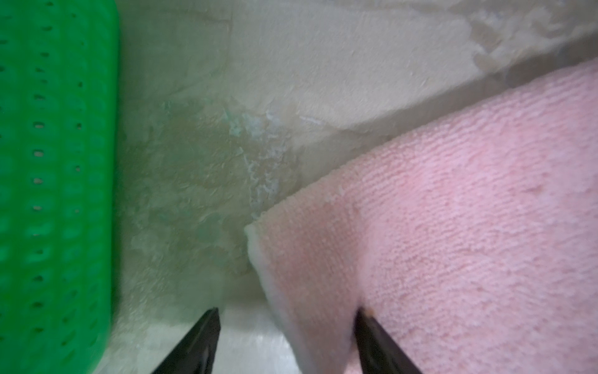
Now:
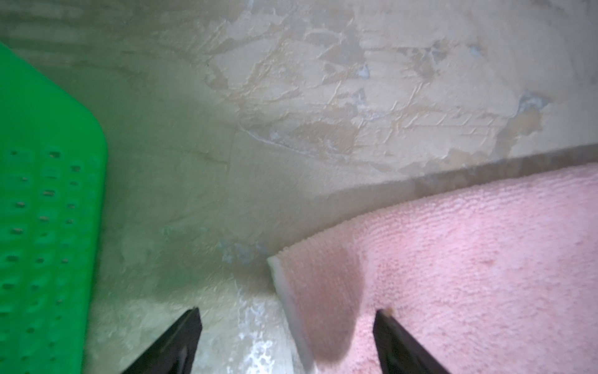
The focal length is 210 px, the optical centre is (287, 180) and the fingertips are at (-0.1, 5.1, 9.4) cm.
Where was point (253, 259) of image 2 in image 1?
[264, 131]
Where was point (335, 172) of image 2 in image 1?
[362, 20]
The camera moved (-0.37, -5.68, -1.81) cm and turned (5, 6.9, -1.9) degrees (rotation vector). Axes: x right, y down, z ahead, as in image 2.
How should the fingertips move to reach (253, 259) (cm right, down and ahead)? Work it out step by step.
In image 1: (264, 131)
Lens distortion: small
With the camera's turn undone = (264, 131) rotated by (-5, -6.9, 1.9) degrees = (240, 148)
Parallax in y = 148 - 259 = -111 px
Pixels from centre = 148 - 180 = -32 px
Depth = (focal length * move down - pixels from centre * move ahead) / parallax = (210 * (-5.68) - (-32) * (-1.81)) / (-111) = (-1192.8 - 57.92) / (-111) = -1250.72 / (-111) = 11.3 cm
Right of the camera: about -1.8 cm
Down from the camera: about 4.0 cm
From the fingertips = (right, down, depth) - fingertips = (-1.8, 4.0, 11.3) - (-0.1, 5.1, 9.4) = (-1.7, -1.1, 1.9) cm
Is that point where the fingertips would close? no
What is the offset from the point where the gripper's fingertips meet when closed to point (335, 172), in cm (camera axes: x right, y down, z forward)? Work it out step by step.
In image 1: (362, 20)
Lens distortion: small
With the camera's turn undone = (362, 20) rotated by (-5, -6.9, 1.9) degrees = (336, 54)
Parallax in y = 54 - 172 = -118 px
Pixels from centre = 54 - 180 = -126 px
Depth = (focal length * move down - pixels from centre * move ahead) / parallax = (210 * (-5.68) - (-126) * (-1.81)) / (-118) = (-1192.8 - 228.06) / (-118) = -1420.86 / (-118) = 12.0 cm
Right of the camera = (x - centre x) * depth / focal length = (335 - 287) * 12.0 / 210 = 2.7 cm
Down from the camera = (y - centre y) * depth / focal length = (172 - 180) * 12.0 / 210 = -0.5 cm
From the fingertips = (right, down, depth) - fingertips = (2.7, -0.5, 12.0) - (-0.1, 5.1, 9.4) = (2.8, -5.6, 2.6) cm
Is that point where the fingertips would close? no
